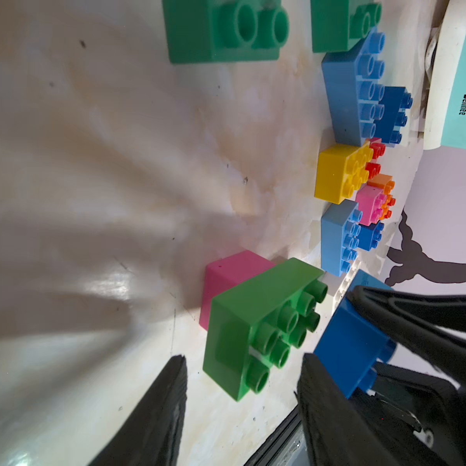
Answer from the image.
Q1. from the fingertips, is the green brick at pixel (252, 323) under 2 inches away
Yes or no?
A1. Yes

